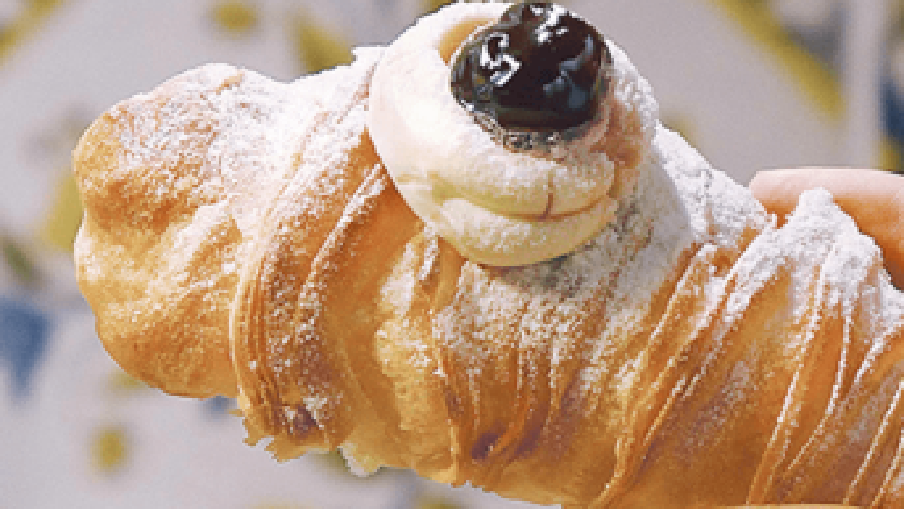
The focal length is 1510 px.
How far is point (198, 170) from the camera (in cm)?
21.1
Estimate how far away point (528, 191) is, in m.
0.19
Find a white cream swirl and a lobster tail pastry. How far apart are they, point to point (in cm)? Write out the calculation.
White cream swirl: pixel (488, 170), depth ≈ 19.4 cm
Lobster tail pastry: pixel (552, 296), depth ≈ 20.7 cm
Gap across the image ≈ 1.8 cm
Depth gap = 20.7 − 19.4 = 1.3 cm
Total distance = √(gap across the image² + depth gap²) = √(1.8² + 1.3²) = 2.2 cm
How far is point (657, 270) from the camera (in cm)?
21.0
